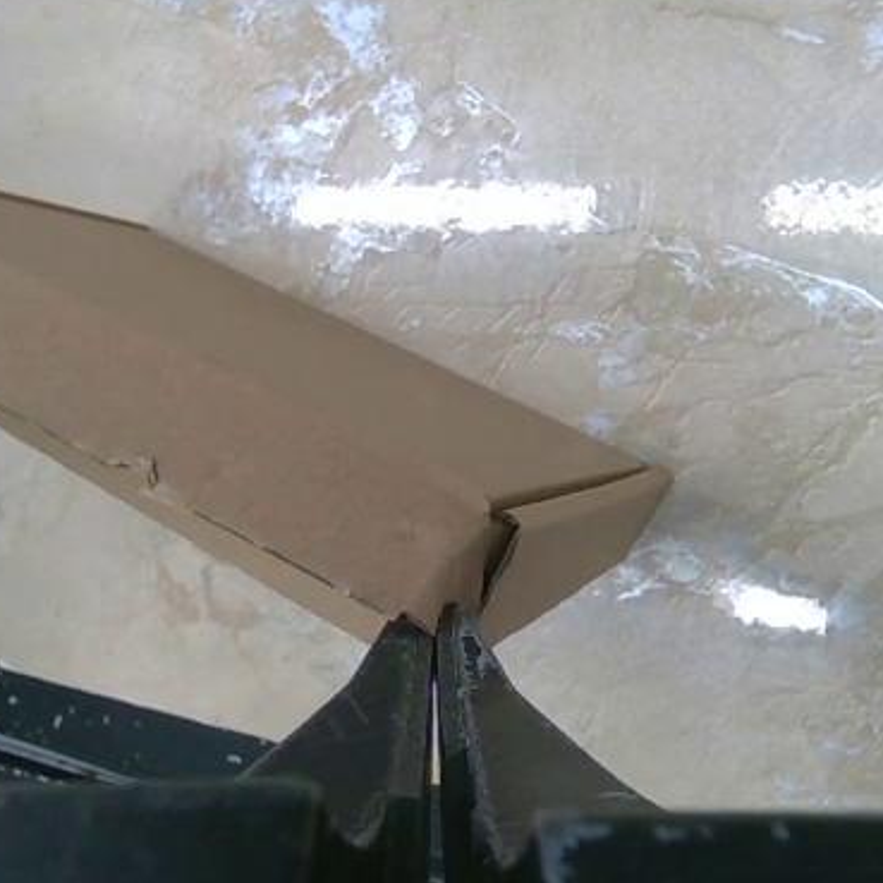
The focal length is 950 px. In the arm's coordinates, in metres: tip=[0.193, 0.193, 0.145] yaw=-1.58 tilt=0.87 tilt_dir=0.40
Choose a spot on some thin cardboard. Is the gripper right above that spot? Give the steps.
Thin cardboard: pixel (360, 477)
Going straight down, the gripper lands at: (523, 591)
Error right in the picture ≈ -0.018 m
Error up in the picture ≈ 0.023 m
Picture right, in the arm's axes = (cos(yaw), sin(yaw)) = (cos(-1.58), sin(-1.58)) = (-0.009, -1.000)
Picture up, in the arm's axes = (-sin(yaw), cos(yaw)) = (1.000, -0.009)
Move = error right · picture right + error up · picture up = -0.018 · (-0.009, -1.000) + 0.023 · (1.000, -0.009) = (0.023, 0.018) m
New position = tip + move = (0.193, 0.193) + (0.023, 0.018) = (0.216, 0.211) m
Length of the move = √(0.023² + 0.018²) = 0.029 m
Lined up (within 0.02 m)? 0.029 ≥ 0.02, so no
